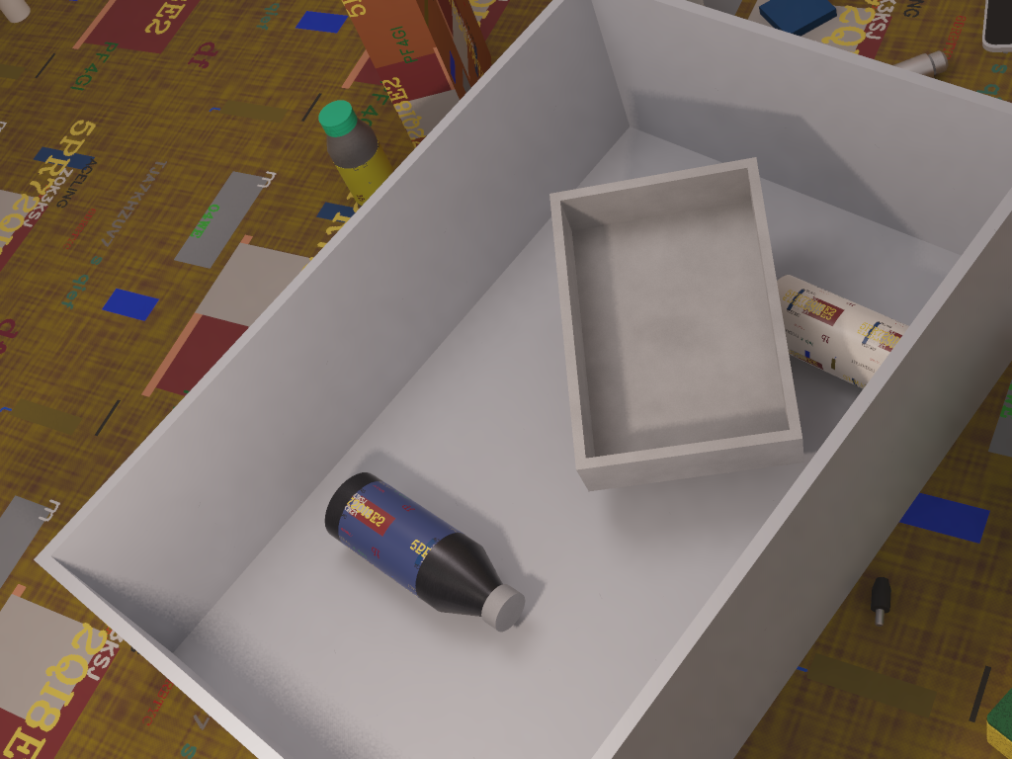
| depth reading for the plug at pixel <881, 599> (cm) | 86.8 |
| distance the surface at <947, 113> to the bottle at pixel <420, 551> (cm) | 46.2 |
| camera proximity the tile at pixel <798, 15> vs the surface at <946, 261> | surface at <946, 261> |
